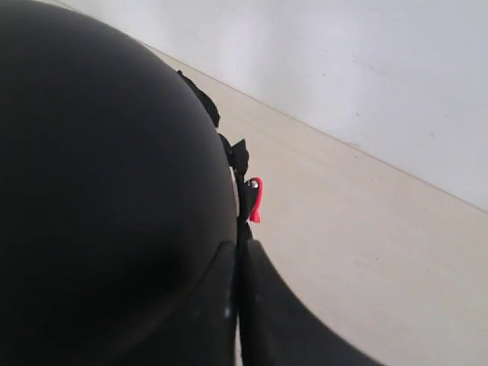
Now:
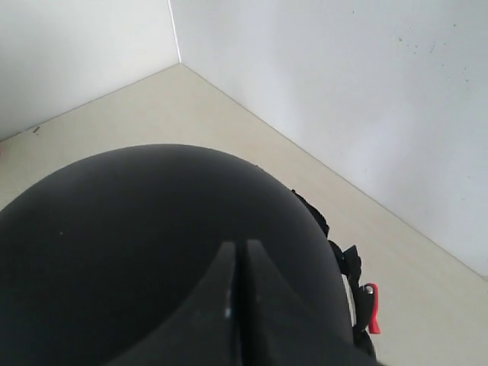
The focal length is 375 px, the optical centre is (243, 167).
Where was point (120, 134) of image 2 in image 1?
out of view
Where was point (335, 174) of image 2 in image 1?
[210, 80]
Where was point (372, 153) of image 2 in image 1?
[238, 47]
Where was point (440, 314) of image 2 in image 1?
[317, 183]
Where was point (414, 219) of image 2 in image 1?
[286, 106]
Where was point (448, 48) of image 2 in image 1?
out of view
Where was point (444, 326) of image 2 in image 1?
[321, 192]
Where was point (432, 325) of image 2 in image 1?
[311, 194]
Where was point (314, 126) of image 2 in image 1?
[178, 29]
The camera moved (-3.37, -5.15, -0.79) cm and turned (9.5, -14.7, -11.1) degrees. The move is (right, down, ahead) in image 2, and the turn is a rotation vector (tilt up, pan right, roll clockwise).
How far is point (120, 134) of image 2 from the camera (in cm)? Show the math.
Match in image 1: out of view, so can't triangulate
Estimated depth ≈ 85.1 cm
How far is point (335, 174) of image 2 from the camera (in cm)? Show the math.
Match in image 1: (210, 80)
Lens distortion: small
With the camera's turn undone = (210, 80) rotated by (-9.5, 14.7, 11.1) degrees = (317, 147)
Parallax in y = 147 - 174 = -27 px
Pixels from centre = 147 - 167 = -20 px
Depth = (focal length × move down - pixels from centre × move ahead) / parallax = (375 × (-5.15) - (-20) × (-0.79)) / (-27) = (-1931.25 - 15.8) / (-27) = -1947.05 / (-27) = 72.1 cm
